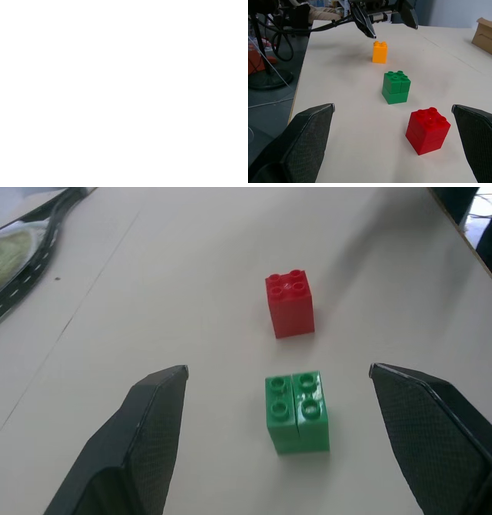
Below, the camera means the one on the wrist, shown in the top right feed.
Quick check: width of the yellow-orange cube near column 380, row 52?
roughly 3.0 cm
Please tell me the depth of the yellow-orange cube near column 380, row 52 as seen from the camera.
It's about 35.8 cm away.
Could you tell me how long the yellow-orange cube near column 380, row 52 is in the real world?
Roughly 4.4 cm.
